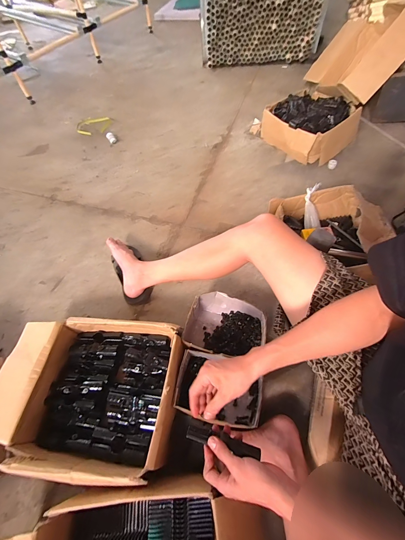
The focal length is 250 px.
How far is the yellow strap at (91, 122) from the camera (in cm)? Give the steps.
Edge pixels: (81, 134), (106, 116)
Real size ≈ 16.7 cm
Size in the image = √((106 − 81)² + (134 − 116)²) = 31 px
Distance from the camera = focal length × real size / size in the image = 250 × 16.7 / 31 = 134.7 cm
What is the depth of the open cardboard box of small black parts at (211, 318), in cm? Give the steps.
Edge pixels: (183, 327), (266, 327)
Real size ≈ 23.1 cm
Size in the image = 266 − 183 = 83 px
Distance from the camera = focal length × real size / size in the image = 250 × 23.1 / 83 = 69.6 cm
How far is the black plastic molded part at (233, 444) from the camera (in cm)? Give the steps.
Edge pixels: (187, 428), (260, 453)
Real size ≈ 13.6 cm
Size in the image = √((260 − 187)² + (453 − 428)²) = 77 px
Distance from the camera = focal length × real size / size in the image = 250 × 13.6 / 77 = 44.2 cm
